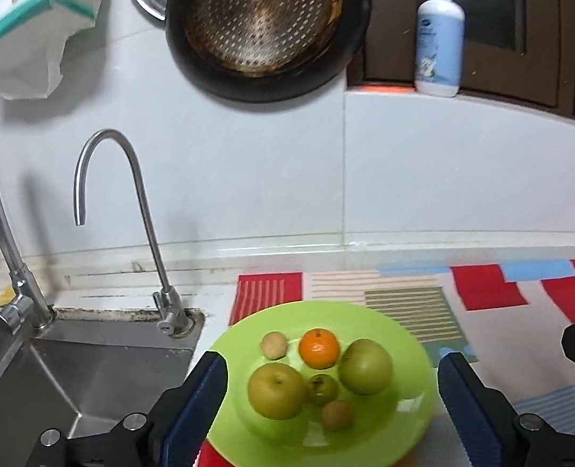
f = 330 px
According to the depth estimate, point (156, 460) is 2.5 in from the camera.
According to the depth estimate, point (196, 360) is 13.3 in from the camera.
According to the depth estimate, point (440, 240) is 17.0 in from the camera.
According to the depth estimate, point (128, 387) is 12.6 in from the camera.
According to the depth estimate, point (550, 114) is 14.3 in from the camera.
